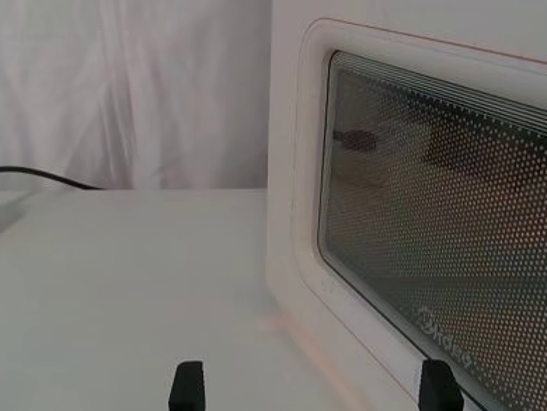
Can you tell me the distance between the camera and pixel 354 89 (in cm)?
29.3

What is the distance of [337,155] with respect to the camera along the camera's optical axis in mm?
321

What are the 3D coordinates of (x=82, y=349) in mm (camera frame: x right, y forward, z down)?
(-124, 365, 94)

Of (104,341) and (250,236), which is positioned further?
(250,236)

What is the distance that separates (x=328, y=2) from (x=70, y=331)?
0.893ft

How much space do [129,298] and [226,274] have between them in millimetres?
79

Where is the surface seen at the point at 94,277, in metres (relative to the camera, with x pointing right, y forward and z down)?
(-0.143, 0.450, 0.057)

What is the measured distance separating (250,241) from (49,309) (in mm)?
181

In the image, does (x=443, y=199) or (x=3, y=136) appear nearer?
(x=443, y=199)

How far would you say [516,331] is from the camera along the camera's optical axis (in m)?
0.214

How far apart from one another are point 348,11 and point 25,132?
498mm

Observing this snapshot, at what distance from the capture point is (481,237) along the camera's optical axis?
0.744 feet

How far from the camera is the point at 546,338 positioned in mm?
202

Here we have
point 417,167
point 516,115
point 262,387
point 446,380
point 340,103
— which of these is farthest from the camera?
point 262,387

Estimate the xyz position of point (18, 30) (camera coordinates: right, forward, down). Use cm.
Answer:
(-28.2, 61.1, -19.5)

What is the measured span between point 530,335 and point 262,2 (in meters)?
0.511

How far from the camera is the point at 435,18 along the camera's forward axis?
0.733 ft

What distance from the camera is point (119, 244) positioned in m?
0.503

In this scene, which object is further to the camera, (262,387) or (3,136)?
(3,136)

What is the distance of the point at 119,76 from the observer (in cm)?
63.9

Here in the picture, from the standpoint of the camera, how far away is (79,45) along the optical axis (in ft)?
2.043

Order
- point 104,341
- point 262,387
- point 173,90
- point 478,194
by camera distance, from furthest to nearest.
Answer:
1. point 173,90
2. point 104,341
3. point 262,387
4. point 478,194

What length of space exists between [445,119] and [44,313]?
312 millimetres
